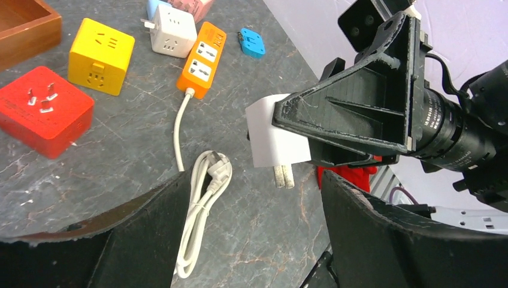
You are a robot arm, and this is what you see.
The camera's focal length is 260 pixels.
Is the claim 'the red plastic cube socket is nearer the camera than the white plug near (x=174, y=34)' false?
no
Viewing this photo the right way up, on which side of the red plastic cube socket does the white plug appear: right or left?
right
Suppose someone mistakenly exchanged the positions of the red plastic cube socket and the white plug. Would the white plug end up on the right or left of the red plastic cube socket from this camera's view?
left
